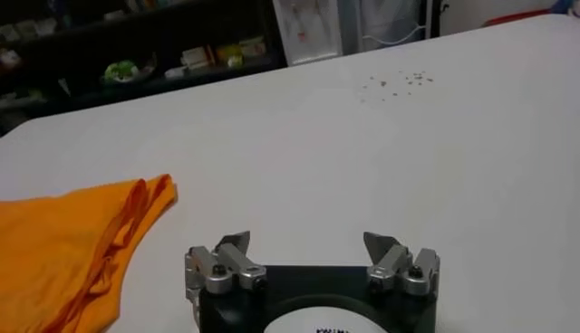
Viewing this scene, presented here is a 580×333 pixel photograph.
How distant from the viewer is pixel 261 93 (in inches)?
21.92

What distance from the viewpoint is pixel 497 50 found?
0.480 metres

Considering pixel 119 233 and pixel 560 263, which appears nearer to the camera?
pixel 560 263

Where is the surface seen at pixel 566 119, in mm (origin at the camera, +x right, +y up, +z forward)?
(302, 53, 326)

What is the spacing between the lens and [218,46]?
185.7cm

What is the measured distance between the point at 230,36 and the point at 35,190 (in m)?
1.615

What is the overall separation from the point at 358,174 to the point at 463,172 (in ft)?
0.348

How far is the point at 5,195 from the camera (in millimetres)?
481

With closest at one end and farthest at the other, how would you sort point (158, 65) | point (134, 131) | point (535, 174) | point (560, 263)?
point (560, 263), point (535, 174), point (134, 131), point (158, 65)

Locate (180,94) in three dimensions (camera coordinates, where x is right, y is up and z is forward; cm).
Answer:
(-24.6, 16.0, 64.5)

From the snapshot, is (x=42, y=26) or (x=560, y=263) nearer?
(x=560, y=263)

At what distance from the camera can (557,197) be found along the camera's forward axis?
25.7 centimetres

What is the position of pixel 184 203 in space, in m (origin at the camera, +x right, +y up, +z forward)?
(-0.134, -0.043, 0.364)

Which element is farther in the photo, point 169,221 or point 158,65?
point 158,65

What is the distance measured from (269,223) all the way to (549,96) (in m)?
0.375

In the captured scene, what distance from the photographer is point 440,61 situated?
49.5 centimetres

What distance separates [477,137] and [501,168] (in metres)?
0.056

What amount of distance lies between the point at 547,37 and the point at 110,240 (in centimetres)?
69.3

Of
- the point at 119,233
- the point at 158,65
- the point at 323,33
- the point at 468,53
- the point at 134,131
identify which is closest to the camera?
the point at 119,233

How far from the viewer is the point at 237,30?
1.816 m

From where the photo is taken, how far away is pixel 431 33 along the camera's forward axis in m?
1.658

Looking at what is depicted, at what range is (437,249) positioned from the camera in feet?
0.807

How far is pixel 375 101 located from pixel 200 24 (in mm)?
1721
